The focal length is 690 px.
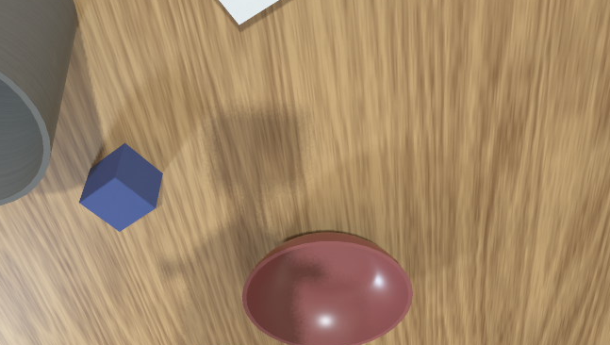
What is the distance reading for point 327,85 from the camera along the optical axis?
403 millimetres

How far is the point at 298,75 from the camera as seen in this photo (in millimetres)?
398

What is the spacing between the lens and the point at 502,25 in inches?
14.96

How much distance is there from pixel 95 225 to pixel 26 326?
137mm

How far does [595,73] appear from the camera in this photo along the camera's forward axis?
0.402m

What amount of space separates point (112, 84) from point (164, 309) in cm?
21.0

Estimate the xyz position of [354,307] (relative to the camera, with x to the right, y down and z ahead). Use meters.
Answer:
(0.037, 0.100, 0.521)

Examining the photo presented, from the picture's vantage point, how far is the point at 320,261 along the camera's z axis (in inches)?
19.60

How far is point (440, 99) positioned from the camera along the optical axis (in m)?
0.411

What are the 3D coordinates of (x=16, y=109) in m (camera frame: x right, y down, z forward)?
(-0.150, -0.033, 0.354)

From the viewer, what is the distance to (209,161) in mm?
440

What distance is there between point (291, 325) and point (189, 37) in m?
0.240

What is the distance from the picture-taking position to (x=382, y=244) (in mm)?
493
